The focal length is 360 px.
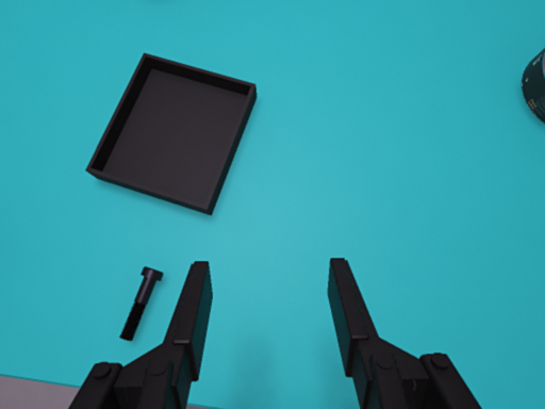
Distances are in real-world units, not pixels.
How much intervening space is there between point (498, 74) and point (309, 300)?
0.259 m

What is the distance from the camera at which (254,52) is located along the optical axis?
1.070 ft

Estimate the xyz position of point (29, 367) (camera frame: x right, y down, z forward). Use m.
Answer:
(-0.174, 0.117, 0.257)

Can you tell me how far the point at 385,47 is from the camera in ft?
1.069

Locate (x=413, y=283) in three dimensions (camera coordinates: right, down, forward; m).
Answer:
(0.106, 0.059, 0.269)

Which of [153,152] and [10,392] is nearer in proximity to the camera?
[153,152]

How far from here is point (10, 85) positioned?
12.62 inches

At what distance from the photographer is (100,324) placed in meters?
0.265

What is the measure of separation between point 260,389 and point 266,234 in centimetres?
11.0

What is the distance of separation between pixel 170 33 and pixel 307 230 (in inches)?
8.75

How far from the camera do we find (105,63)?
1.068ft

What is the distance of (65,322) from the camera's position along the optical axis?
0.266m

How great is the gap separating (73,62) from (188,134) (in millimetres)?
133

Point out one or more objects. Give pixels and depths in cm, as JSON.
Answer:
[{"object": "tray", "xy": [175, 133], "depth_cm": 30.2}, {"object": "bolt", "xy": [141, 301], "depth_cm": 25.7}]

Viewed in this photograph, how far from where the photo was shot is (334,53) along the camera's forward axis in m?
0.325

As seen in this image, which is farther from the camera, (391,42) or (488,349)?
(391,42)

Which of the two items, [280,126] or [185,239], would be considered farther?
[280,126]

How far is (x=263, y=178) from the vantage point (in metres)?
0.294
